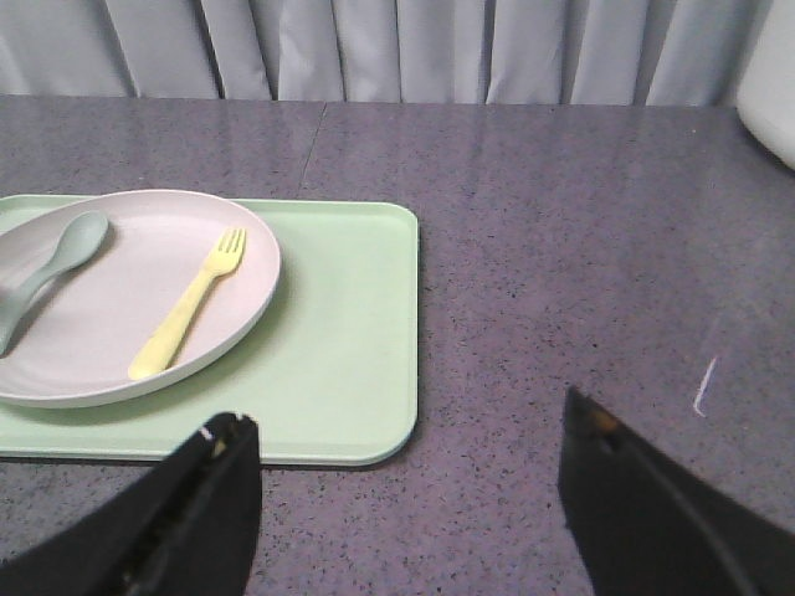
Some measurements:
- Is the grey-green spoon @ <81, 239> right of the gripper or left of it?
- Left
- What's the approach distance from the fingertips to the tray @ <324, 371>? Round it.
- 25 cm
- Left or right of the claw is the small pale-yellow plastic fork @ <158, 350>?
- Left
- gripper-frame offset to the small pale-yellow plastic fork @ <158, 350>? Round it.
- 16 cm to the left, 11 cm down, 26 cm forward
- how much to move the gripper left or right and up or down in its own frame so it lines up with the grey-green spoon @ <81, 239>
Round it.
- 25 cm to the left, 6 cm down
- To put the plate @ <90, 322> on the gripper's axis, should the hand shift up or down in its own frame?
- Down
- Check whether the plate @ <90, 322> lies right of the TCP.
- Nope
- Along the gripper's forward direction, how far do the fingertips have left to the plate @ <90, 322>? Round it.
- 29 cm
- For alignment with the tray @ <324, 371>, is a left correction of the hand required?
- Yep
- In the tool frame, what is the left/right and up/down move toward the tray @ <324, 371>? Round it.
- 5 cm to the left, 12 cm down
